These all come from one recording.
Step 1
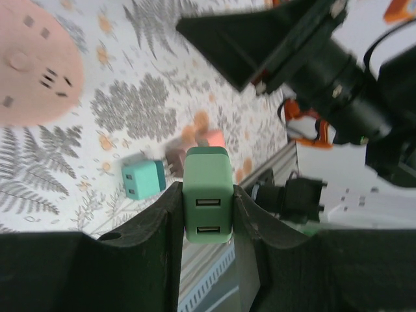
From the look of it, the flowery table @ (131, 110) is 12.3 inches from the camera.
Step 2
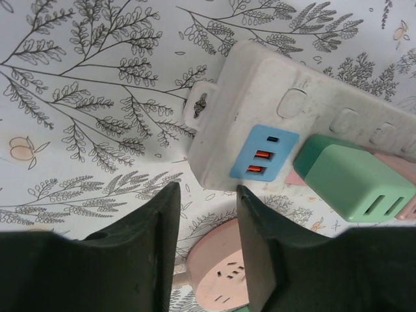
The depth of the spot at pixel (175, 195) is 4.9 inches.
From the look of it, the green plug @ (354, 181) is 4.4 inches from the camera.
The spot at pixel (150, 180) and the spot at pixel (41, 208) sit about 2.5 inches from each other.
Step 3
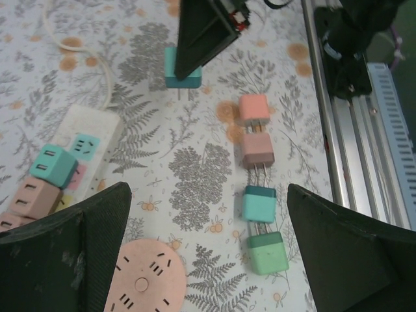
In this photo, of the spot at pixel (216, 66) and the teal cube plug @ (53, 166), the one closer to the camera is the teal cube plug @ (53, 166).
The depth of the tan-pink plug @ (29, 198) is 10.7 inches.
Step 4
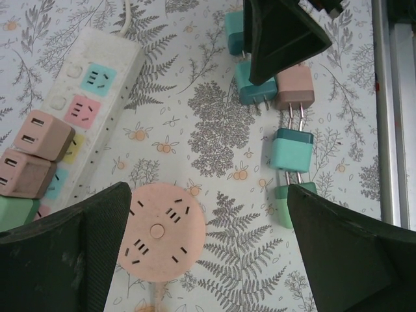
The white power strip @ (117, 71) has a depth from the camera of 11.6 inches.
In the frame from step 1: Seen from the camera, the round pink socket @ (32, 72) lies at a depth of 8.0 inches.
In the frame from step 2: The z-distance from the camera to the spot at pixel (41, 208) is 5.8 inches.
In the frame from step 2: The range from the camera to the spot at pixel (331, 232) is 11.6 inches.
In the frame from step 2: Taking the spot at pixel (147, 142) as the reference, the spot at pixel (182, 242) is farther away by 2.5 inches.
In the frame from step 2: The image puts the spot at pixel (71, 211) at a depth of 6.1 inches.
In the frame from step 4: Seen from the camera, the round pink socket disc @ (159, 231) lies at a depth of 10.3 inches.
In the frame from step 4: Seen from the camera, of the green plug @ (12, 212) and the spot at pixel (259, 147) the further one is the spot at pixel (259, 147).
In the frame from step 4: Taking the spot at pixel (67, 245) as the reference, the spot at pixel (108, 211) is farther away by 1.3 inches.
